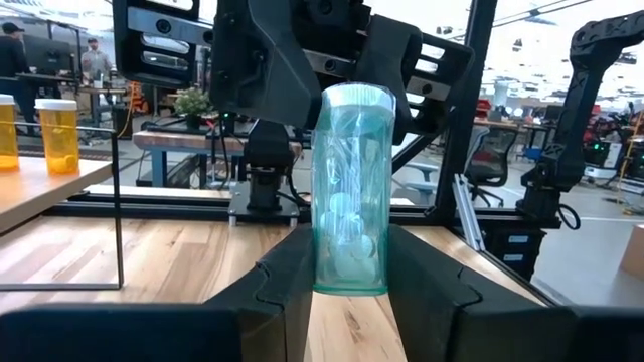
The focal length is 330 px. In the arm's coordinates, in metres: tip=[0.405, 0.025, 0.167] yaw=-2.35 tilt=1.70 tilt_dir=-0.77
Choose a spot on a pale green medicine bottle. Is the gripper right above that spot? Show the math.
Pale green medicine bottle: at (351, 191)
Spot straight below the gripper: (354, 240)
Gap right in the image ≈ -0.003 m
Gap up in the image ≈ -0.006 m (as if seen from straight overhead; perspective puts the point's pixel above the landing spot)
Image right, in the arm's axes = (cos(yaw), sin(yaw)) = (cos(-2.35), sin(-2.35)) = (-0.703, -0.711)
Image up, in the arm's axes = (-sin(yaw), cos(yaw)) = (0.711, -0.703)
Move = gap right * image right + gap up * image up = -0.003 * (-0.703, -0.711) + (-0.006) * (0.711, -0.703) = (-0.002, 0.006) m
New position = tip + move = (0.405, 0.025) + (-0.002, 0.006) = (0.403, 0.031) m
Length of the move = sqrt((-0.002)^2 + 0.006^2) = 0.006 m
Lined up (within 0.02 m)? 0.006 < 0.02, so yes
